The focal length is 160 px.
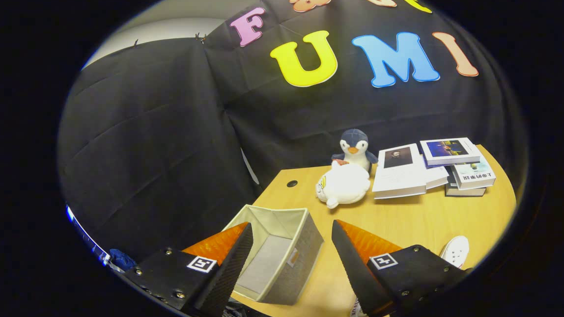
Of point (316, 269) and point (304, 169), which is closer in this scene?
point (316, 269)

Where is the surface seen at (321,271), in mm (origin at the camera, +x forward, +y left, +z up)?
(290, -89, -314)

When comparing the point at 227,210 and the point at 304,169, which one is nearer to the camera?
the point at 304,169

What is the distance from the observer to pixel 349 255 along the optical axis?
8.6 centimetres

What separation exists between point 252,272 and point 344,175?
0.440m

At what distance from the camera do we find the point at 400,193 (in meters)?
0.350

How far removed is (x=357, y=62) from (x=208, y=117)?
904mm

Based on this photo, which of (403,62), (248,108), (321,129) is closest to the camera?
(403,62)

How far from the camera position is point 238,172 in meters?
1.083

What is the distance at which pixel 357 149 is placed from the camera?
50.6 cm

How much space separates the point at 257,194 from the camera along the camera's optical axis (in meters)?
1.200

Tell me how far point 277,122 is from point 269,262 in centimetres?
77.5

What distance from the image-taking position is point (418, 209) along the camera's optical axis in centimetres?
31.4

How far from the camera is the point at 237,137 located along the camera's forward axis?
3.644 ft

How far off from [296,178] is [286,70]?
637mm

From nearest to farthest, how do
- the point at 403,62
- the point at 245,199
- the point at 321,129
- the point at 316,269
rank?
1. the point at 316,269
2. the point at 403,62
3. the point at 321,129
4. the point at 245,199

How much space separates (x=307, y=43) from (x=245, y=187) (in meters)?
1.091

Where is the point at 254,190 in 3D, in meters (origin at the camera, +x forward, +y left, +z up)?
(1.177, 0.210, -0.275)

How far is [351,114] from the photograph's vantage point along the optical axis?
26.17 inches

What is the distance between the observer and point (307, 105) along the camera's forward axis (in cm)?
75.4

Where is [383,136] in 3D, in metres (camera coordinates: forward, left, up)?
(0.628, -0.461, 0.120)

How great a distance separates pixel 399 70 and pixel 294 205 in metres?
0.793
